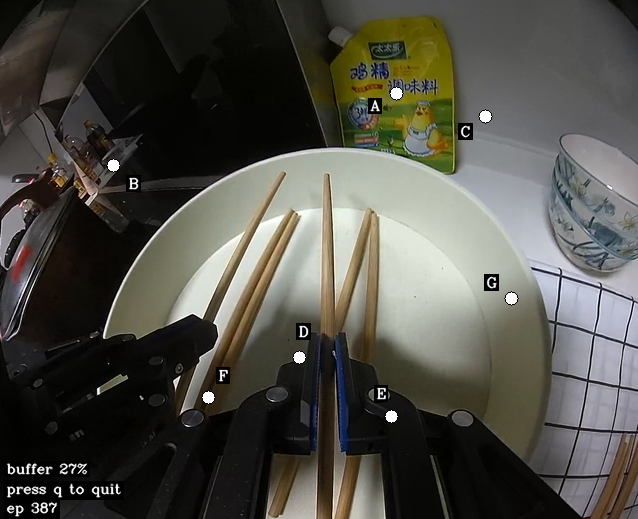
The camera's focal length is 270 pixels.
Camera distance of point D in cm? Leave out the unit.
17.0
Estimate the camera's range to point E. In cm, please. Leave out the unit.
6.3
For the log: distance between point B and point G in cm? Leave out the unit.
121.2
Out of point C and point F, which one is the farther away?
point C
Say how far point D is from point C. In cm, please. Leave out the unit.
29.5
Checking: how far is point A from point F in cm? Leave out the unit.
32.1
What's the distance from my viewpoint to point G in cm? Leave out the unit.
11.5
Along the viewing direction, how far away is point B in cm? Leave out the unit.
78.4
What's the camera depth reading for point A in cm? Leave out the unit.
22.9
